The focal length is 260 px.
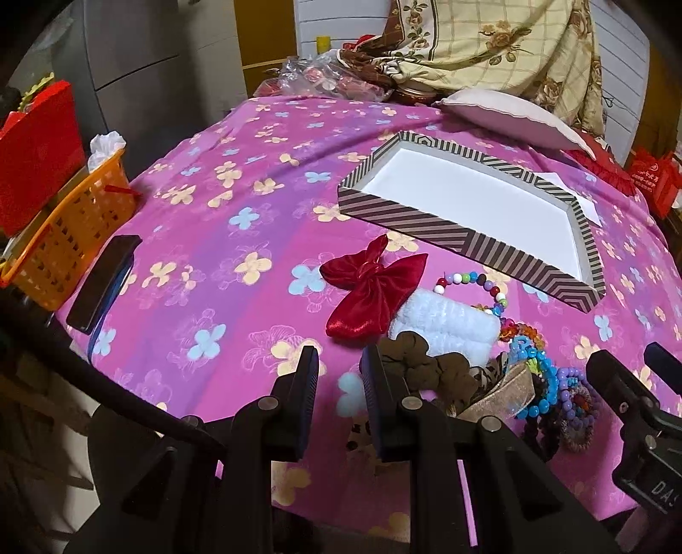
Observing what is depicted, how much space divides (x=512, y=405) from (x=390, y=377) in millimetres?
97

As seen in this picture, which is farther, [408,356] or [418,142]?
[418,142]

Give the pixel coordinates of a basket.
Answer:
[64,238]

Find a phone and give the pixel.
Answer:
(102,281)

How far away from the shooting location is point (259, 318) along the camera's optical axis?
22.1 cm

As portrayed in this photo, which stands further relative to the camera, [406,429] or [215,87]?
[215,87]

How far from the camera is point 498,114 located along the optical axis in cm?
41.0

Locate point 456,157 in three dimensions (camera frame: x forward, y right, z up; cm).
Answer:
(37.1, 19.2, 21.6)

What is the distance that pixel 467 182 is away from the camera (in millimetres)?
345

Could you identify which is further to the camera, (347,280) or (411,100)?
(411,100)

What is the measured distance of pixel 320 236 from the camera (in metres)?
0.282

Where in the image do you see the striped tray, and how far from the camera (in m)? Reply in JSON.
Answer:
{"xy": [451, 228], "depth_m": 0.237}

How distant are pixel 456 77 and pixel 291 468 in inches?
43.73

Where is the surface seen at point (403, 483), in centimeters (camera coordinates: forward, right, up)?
(13.8, 4.2, -13.4)

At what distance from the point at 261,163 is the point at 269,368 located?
32.7cm

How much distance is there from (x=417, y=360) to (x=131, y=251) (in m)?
0.373

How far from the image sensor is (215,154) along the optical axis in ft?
1.503

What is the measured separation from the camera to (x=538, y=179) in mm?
320

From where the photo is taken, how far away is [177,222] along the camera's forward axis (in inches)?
12.02

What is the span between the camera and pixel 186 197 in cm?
33.5
